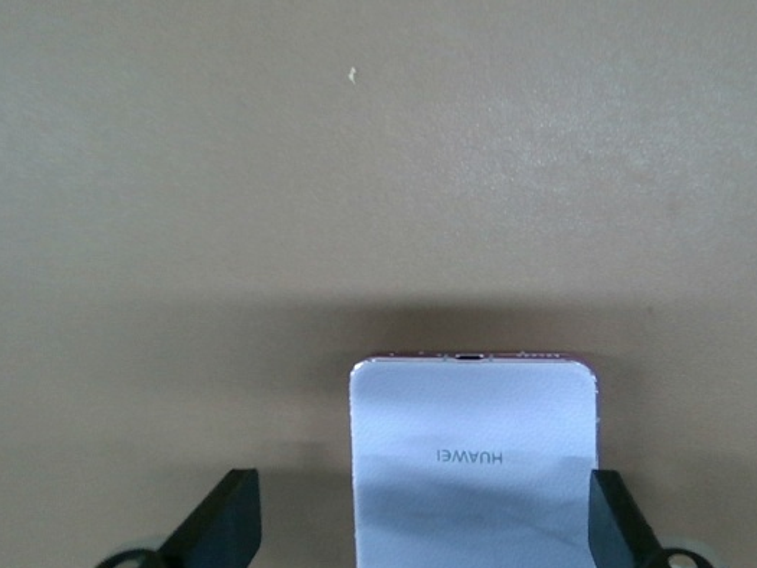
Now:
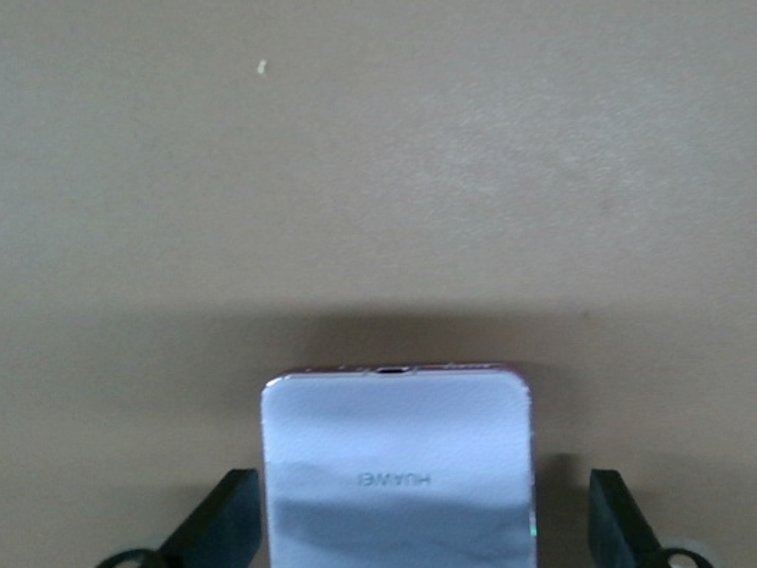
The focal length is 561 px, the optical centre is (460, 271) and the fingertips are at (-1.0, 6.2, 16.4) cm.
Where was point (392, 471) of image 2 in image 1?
[468, 449]
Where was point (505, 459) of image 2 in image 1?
[573, 442]
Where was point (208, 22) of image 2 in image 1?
[304, 33]
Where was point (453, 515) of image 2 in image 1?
[523, 491]
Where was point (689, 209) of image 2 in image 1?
[755, 212]
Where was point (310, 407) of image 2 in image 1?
[394, 388]
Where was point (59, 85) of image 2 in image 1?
[172, 90]
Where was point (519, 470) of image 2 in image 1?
[586, 453]
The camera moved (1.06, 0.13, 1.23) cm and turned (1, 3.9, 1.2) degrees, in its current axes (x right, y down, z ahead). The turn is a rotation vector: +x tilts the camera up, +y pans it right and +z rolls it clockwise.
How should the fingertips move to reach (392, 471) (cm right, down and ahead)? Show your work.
In image 1: (468, 449)
Lens distortion: small
Corrected for the turn = (468, 449) rotated by (-1, -3.9, -1.2) degrees = (434, 460)
Parallax in x = 434 − 392 = 42 px
Pixels from centre = 434 − 460 = -26 px
Depth = (focal length × move right − pixels from centre × move ahead) ÷ parallax = (561 × 1.06 − (-26) × 1.23) ÷ 42 = (594.66 − (-31.98)) ÷ 42 = 626.64 ÷ 42 = 14.9 cm
Right of the camera = (x − centre x) × depth ÷ focal length = (392 − 460) × 14.9 ÷ 561 = -1.8 cm
Down from the camera = (y − centre y) × depth ÷ focal length = (471 − 271) × 14.9 ÷ 561 = 5.3 cm
From the fingertips = (right, down, depth) − fingertips = (-1.8, 5.3, 14.9) − (-1.0, 6.2, 16.4) = (-0.8, -0.9, -1.5) cm
Would closing now pinch that exact spot? maybe
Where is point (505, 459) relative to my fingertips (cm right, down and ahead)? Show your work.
In image 1: (573, 442)
Lens distortion: small
Corrected for the turn = (573, 442) rotated by (-1, -3.9, -1.2) degrees = (538, 449)
Parallax in x = 538 − 505 = 33 px
Pixels from centre = 538 − 460 = 78 px
Depth = (focal length × move right − pixels from centre × move ahead) ÷ parallax = (561 × 1.06 − 78 × 1.23) ÷ 33 = (594.66 − 95.94) ÷ 33 = 498.72 ÷ 33 = 15.1 cm
Right of the camera = (x − centre x) × depth ÷ focal length = (505 − 460) × 15.1 ÷ 561 = 1.2 cm
Down from the camera = (y − centre y) × depth ÷ focal length = (459 − 271) × 15.1 ÷ 561 = 5.1 cm
From the fingertips = (right, down, depth) − fingertips = (1.2, 5.1, 15.1) − (-1.0, 6.2, 16.4) = (2.2, -1.1, -1.3) cm
Would closing now pinch that exact spot? maybe
